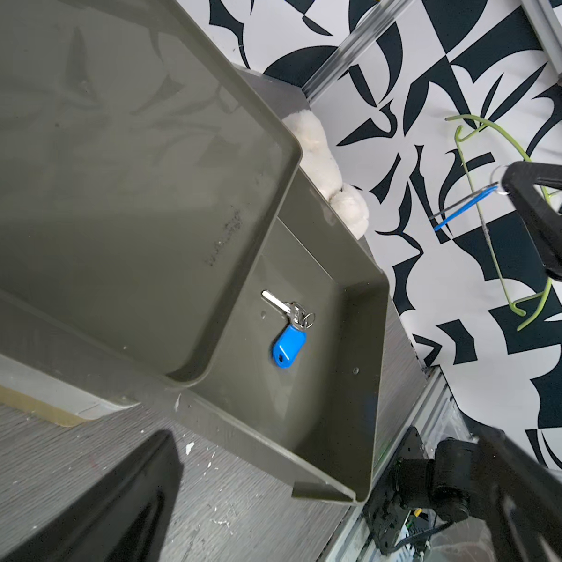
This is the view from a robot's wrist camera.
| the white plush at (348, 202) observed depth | 20.1 in. |
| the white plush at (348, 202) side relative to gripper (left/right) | Right. |
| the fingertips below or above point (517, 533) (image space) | Above. |
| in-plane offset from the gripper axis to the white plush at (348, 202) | Right by 1.7 in / down by 1.9 in. |
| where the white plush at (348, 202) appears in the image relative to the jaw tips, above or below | Above. |
